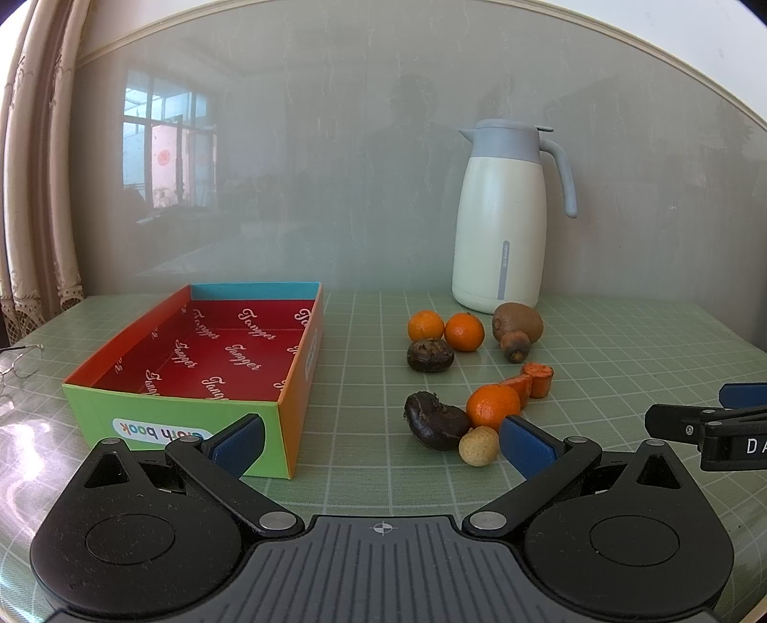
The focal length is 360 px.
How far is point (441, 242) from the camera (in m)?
0.564
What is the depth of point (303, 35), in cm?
42.9
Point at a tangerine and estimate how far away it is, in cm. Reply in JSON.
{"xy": [491, 403], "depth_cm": 23.6}
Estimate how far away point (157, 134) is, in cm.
48.1
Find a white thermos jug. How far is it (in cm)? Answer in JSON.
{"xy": [502, 208], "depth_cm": 42.2}
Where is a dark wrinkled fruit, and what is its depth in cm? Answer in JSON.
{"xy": [437, 424], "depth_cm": 22.0}
